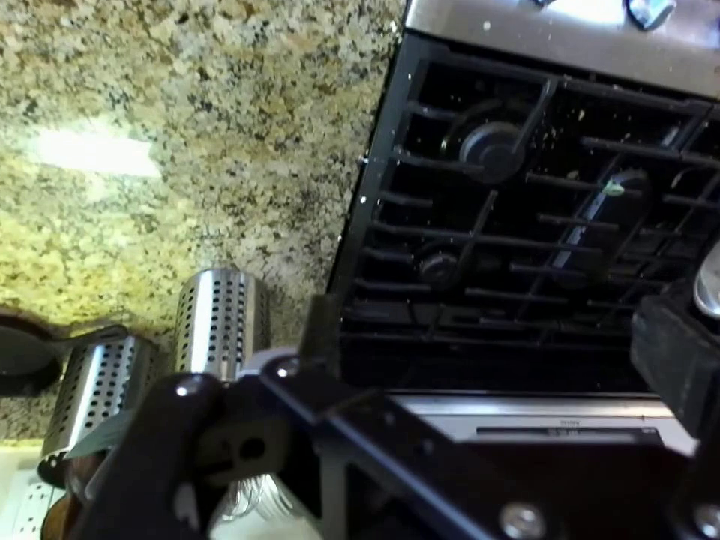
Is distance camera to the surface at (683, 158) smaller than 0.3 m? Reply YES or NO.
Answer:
NO.
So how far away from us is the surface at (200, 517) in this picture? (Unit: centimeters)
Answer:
Estimated at 9 cm.
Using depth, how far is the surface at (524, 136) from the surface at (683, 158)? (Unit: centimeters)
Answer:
I'd say 22 cm.
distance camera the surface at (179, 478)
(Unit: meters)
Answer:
About 0.08 m.
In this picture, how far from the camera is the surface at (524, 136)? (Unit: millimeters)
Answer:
Around 629 mm.
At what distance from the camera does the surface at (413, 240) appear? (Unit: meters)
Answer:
It's 0.72 m away.
